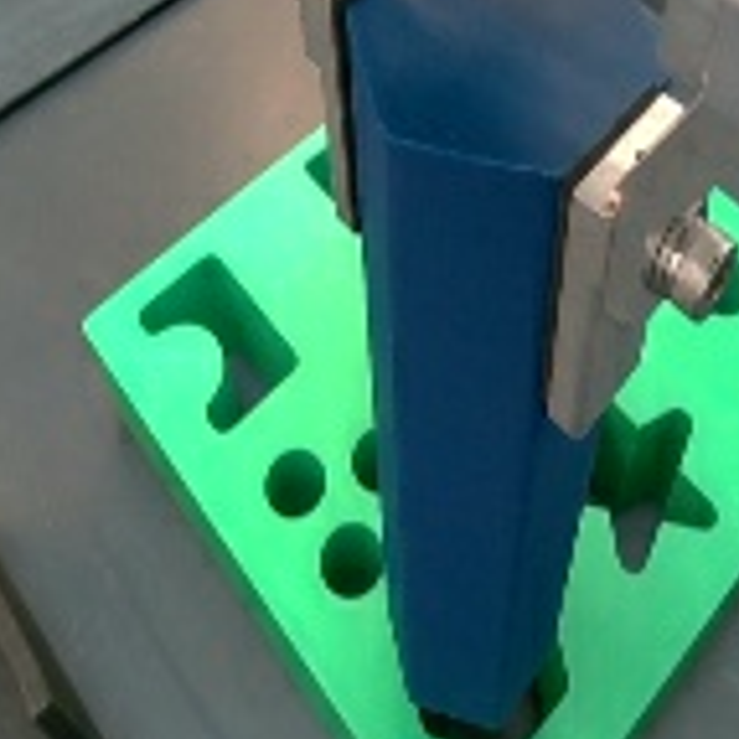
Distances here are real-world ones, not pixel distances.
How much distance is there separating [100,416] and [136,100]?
16.1 cm

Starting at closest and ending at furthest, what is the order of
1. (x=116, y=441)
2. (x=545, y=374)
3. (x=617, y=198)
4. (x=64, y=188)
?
1. (x=617, y=198)
2. (x=545, y=374)
3. (x=116, y=441)
4. (x=64, y=188)

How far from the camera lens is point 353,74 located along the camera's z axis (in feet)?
0.448

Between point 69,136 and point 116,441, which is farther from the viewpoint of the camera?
point 69,136

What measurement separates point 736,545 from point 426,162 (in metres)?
0.200

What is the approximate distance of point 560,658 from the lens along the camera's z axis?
9.97 inches

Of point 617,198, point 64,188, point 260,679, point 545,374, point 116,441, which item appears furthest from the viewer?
point 64,188

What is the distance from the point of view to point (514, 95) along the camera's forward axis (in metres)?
0.119

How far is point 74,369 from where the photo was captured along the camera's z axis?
0.385 m

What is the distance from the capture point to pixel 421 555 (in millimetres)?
169

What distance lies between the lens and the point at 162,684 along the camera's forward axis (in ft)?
1.020

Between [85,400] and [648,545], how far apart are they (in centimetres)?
25.2

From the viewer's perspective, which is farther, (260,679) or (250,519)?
(260,679)

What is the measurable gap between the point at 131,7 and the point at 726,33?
18.04 inches

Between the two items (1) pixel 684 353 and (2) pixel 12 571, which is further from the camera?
(2) pixel 12 571

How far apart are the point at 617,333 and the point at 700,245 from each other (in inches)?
0.71

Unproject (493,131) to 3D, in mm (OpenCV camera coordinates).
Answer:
(18, -25, 115)

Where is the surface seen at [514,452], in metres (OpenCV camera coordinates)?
(0.026, 0.011, 0.141)

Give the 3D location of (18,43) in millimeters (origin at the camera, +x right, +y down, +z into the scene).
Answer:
(-193, -134, 470)

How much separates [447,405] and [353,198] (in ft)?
0.111

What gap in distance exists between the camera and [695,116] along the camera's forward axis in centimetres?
10.3

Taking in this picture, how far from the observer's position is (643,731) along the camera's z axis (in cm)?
27.1

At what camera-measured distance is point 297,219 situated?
0.347 m
